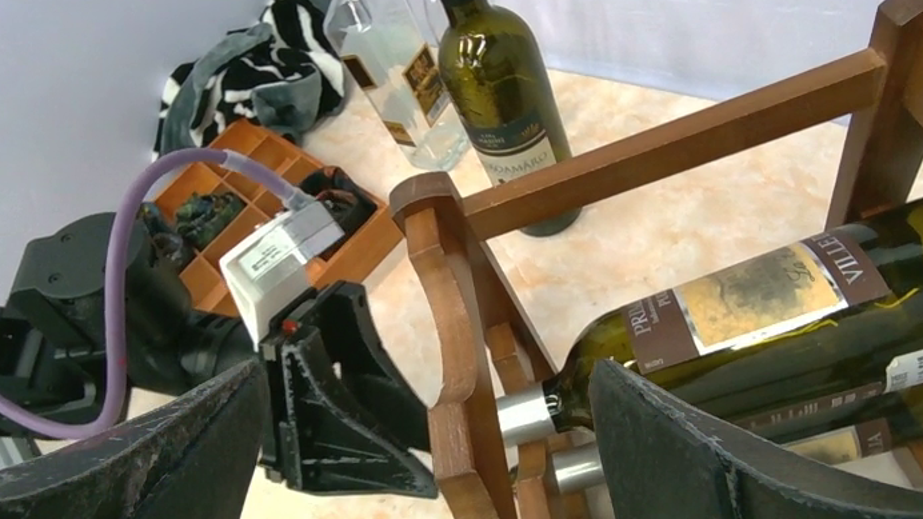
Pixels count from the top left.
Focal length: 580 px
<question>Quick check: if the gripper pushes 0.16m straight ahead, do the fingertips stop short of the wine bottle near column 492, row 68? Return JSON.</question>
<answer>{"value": true}</answer>
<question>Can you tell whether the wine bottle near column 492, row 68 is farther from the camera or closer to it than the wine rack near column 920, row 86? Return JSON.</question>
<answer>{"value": "farther"}</answer>
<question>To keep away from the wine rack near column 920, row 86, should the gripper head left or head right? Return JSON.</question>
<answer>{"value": "left"}</answer>
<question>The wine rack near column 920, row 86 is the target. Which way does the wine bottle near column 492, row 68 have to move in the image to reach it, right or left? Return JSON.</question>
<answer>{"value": "right"}</answer>
